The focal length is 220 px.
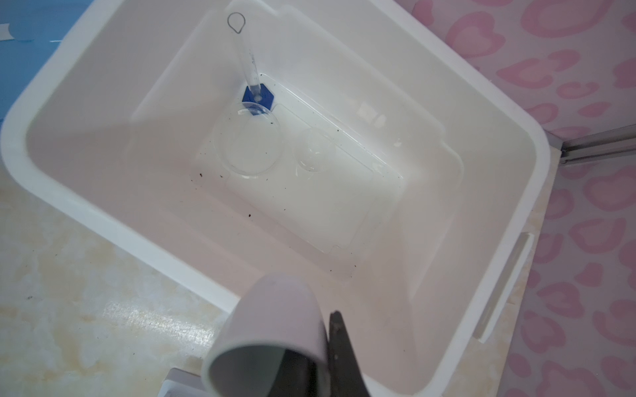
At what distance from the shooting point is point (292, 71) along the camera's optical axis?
28.3 centimetres

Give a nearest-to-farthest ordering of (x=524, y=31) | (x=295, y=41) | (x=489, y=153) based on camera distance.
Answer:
(x=489, y=153) < (x=295, y=41) < (x=524, y=31)

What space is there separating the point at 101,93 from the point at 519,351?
657 millimetres

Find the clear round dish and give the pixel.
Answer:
(249, 144)

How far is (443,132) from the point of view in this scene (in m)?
0.231

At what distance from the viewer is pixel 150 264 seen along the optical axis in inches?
5.40

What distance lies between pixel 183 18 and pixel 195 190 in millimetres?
183

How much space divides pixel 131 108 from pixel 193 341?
0.901 feet

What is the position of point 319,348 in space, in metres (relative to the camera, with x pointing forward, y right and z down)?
(0.073, 0.001, 0.046)

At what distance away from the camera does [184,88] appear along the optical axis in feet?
0.716

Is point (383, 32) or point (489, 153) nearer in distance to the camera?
point (383, 32)

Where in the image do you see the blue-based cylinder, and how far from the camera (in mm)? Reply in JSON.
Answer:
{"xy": [256, 96], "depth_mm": 307}

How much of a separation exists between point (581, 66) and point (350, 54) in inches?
12.69

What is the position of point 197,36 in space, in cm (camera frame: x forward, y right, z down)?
(20.0, -10.7, -13.7)

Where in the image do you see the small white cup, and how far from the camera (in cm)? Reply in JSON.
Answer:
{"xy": [272, 330], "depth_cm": 7.2}

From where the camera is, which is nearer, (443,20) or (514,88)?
(443,20)

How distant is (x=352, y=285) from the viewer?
32.4 centimetres

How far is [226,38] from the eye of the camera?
23.2 centimetres

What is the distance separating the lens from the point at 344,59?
0.222 m

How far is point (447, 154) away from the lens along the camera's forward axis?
249 millimetres
